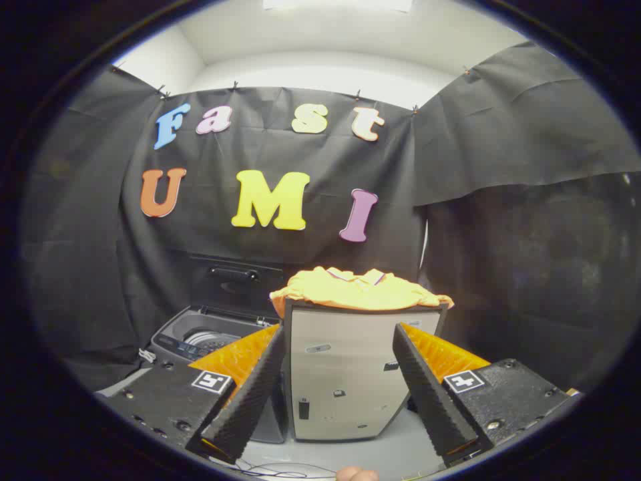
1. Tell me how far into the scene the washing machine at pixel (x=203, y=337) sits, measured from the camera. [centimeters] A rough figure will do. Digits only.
64
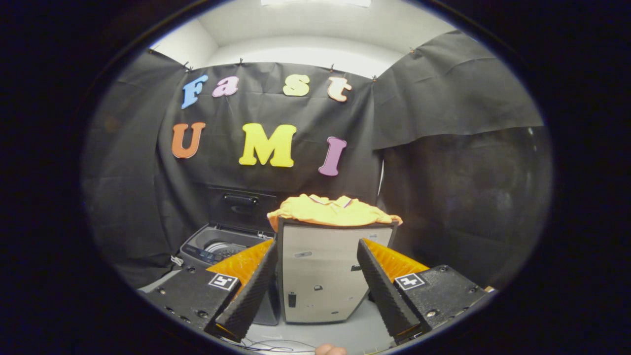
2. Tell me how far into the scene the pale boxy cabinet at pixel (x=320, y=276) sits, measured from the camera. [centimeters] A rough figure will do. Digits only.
48
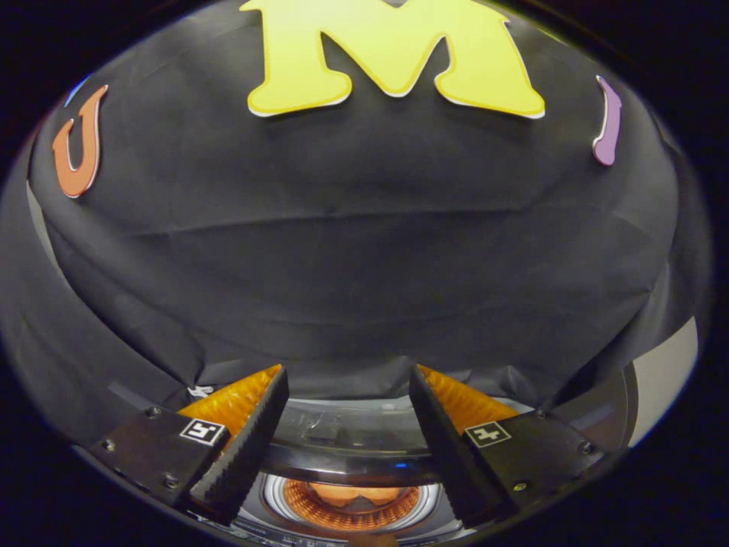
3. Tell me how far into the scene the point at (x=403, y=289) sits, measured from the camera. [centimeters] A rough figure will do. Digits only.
50
